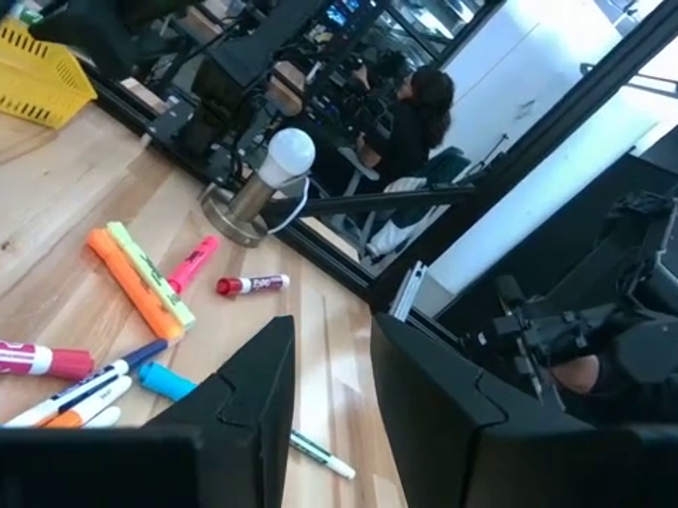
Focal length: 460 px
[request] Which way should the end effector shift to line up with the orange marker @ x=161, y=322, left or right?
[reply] left
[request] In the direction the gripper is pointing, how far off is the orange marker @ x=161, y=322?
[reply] 23.0 centimetres
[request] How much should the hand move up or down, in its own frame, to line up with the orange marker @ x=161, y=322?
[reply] 11.8 centimetres down
